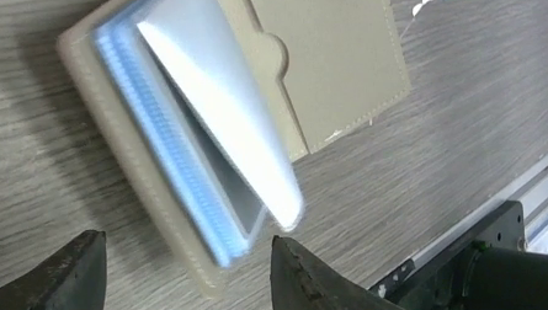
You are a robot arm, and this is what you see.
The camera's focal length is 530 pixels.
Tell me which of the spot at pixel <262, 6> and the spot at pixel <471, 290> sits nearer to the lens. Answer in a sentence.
Between the spot at pixel <262, 6> and the spot at pixel <471, 290>, the one closer to the camera is the spot at pixel <262, 6>.
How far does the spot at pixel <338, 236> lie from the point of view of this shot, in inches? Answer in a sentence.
The range from the camera to the spot at pixel <338, 236> is 11.5 inches.
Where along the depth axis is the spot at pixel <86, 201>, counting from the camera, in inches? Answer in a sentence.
The z-distance from the camera to the spot at pixel <86, 201> is 7.1 inches.
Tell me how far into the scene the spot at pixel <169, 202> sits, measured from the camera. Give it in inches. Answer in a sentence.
The spot at pixel <169, 202> appears at a camera distance of 7.0 inches.
